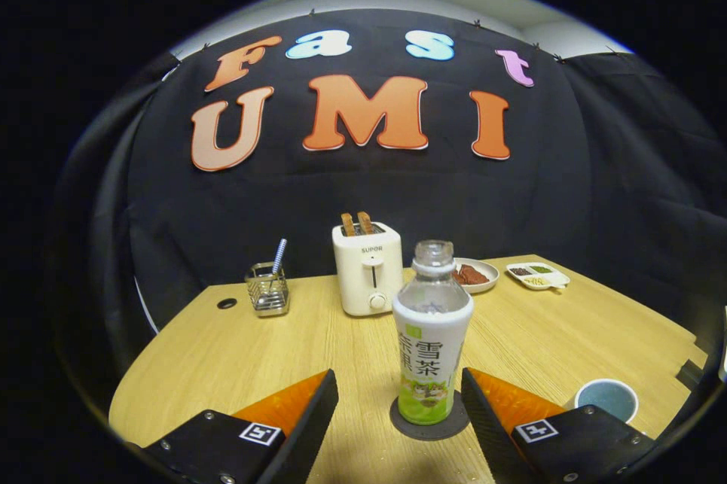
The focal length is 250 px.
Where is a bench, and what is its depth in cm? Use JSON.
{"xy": [228, 361], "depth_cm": 30.9}
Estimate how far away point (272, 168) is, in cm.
55.8
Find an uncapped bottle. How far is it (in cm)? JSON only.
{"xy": [432, 331], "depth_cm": 15.7}
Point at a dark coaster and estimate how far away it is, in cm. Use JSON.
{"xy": [432, 427], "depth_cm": 22.2}
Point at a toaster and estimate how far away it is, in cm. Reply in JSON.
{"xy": [368, 269], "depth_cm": 43.0}
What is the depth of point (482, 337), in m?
0.381
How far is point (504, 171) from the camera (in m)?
0.712
